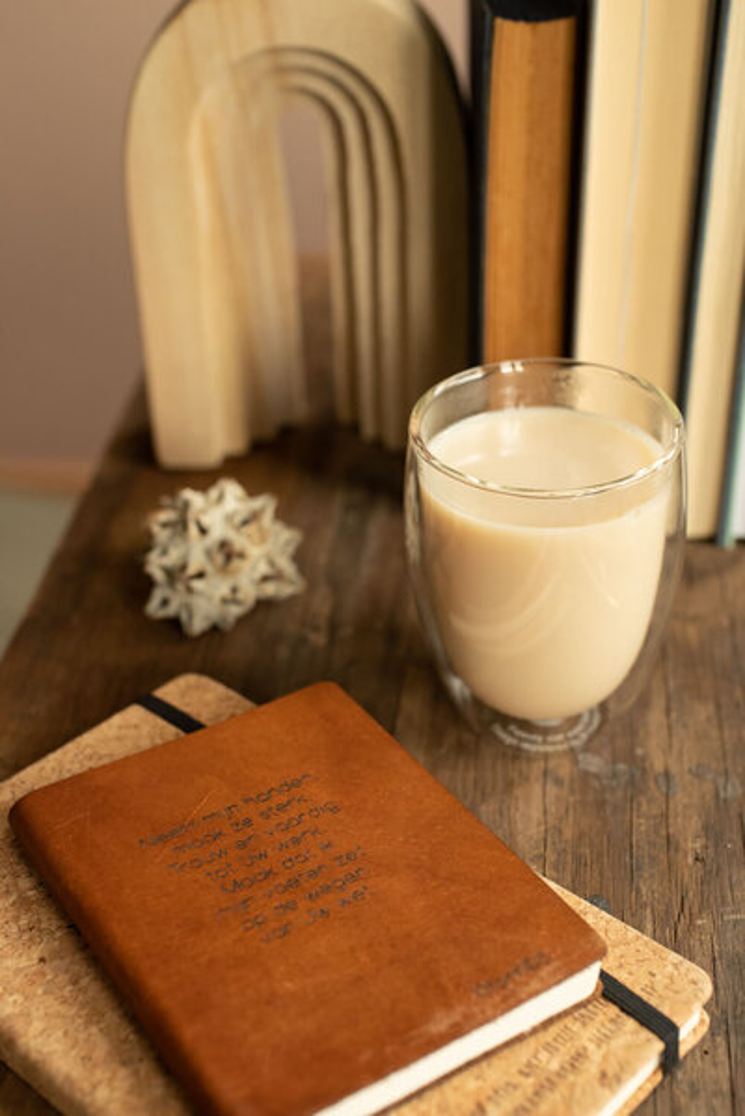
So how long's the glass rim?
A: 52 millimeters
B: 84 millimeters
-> B
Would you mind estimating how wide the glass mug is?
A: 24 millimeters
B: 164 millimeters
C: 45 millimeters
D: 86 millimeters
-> D
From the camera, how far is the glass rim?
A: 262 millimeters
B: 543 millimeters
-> B
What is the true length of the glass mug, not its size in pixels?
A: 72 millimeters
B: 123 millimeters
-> B
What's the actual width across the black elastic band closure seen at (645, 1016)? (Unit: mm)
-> 6 millimeters
